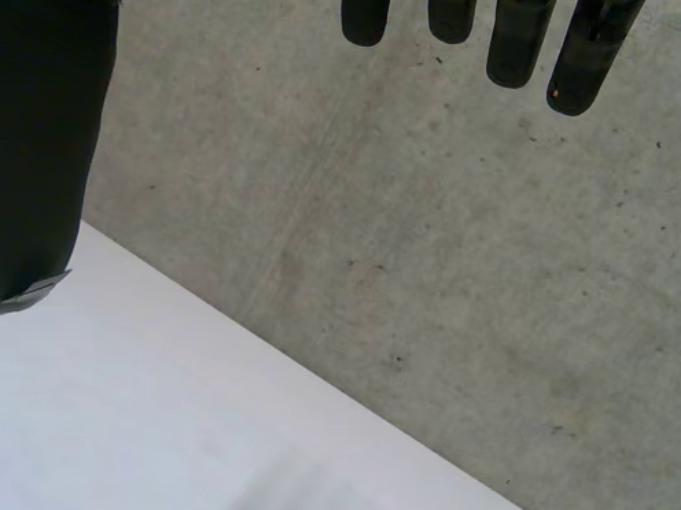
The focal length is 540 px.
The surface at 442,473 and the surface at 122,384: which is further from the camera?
surface at 442,473

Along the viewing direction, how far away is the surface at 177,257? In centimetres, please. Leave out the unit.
77.0

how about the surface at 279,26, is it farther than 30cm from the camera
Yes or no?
Yes

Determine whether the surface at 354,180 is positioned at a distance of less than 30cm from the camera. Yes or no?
No

